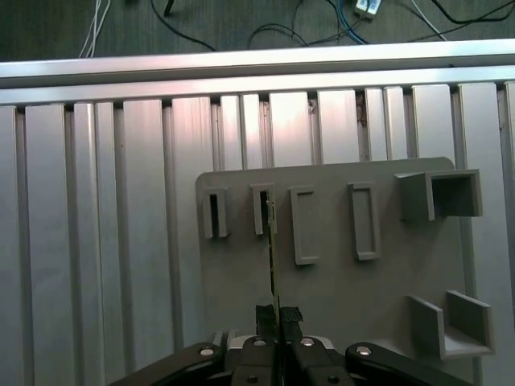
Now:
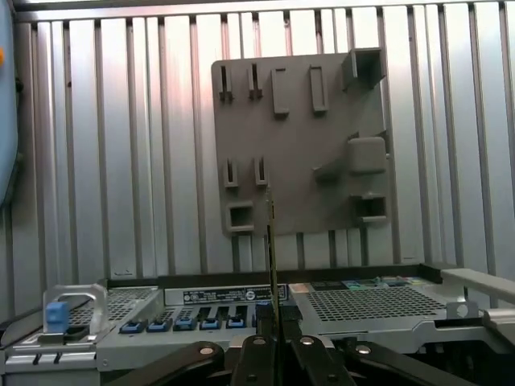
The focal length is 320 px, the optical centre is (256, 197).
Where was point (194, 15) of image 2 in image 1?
[169, 98]
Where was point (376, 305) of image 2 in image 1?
out of view
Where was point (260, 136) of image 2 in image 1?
[272, 294]
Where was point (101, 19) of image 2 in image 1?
[26, 106]
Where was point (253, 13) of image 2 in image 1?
[261, 94]
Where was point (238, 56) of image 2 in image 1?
[238, 162]
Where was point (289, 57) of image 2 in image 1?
[317, 167]
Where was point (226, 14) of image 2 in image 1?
[219, 96]
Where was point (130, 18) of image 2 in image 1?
[71, 103]
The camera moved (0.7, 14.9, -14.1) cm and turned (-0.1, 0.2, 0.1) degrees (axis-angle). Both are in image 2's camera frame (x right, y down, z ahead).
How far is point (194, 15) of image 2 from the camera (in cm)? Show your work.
Match in image 1: (169, 98)
Lens distortion: small
With the camera's turn undone = (169, 98) rotated by (0.1, -0.2, -0.1) degrees = (168, 97)
Disparity in y = 97 - 15 = 82 px
Pixels from centre = 97 - 197 = -100 px
Depth = (focal length × move down - pixels from centre × move ahead) / disparity = (320 × 14.9 - (-100) × (-14.1)) / 82 = (4768 - 1410) / 82 = 3358 / 82 = 41.0 cm
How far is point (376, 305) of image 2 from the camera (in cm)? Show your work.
Match in image 1: out of view, so can't triangulate
Estimated depth ≈ 28.0 cm
